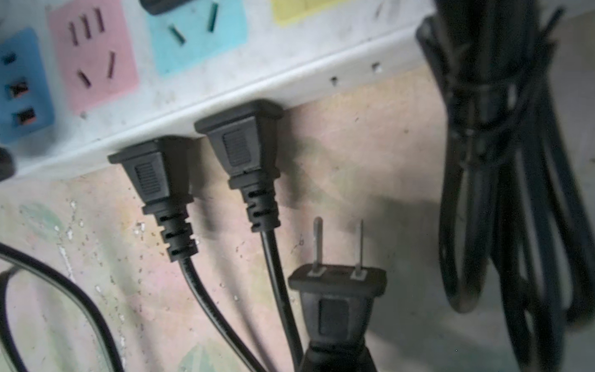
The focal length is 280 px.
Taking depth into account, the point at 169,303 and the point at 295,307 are 67 millimeters apart.
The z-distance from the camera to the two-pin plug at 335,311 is 76 millimeters.
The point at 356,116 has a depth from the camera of 102 millimeters.
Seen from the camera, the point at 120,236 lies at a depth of 153 millimeters.
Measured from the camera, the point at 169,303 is 144 millimeters away.
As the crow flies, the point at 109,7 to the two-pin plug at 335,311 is 113 millimeters.
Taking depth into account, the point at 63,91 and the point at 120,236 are 69 millimeters apart.
